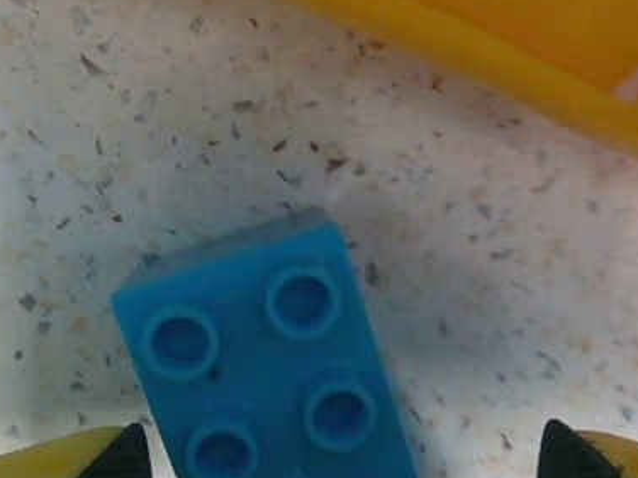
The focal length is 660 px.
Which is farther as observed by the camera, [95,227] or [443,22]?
[95,227]

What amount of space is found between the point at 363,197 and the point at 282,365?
1.23 inches

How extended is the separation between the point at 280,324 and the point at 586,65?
0.155 ft

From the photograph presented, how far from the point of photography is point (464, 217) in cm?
10.8

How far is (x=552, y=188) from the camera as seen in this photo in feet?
0.357

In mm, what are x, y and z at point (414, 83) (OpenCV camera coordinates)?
(15, -25, 104)

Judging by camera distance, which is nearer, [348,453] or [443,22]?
[443,22]

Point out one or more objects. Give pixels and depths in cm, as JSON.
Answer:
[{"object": "blue brick", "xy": [289, 443], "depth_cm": 9.1}]

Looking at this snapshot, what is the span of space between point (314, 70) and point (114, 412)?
0.063m

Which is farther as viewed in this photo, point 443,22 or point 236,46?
point 236,46

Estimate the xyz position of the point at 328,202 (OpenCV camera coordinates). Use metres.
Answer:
(0.002, -0.006, 0.105)

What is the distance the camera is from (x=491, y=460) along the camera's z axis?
0.116 m

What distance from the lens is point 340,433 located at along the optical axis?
8.8 cm

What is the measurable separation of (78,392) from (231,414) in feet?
0.103

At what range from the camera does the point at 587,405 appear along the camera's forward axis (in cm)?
11.6

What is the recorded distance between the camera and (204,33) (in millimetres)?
99

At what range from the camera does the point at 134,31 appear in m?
0.098

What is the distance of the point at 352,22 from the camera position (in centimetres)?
7.6
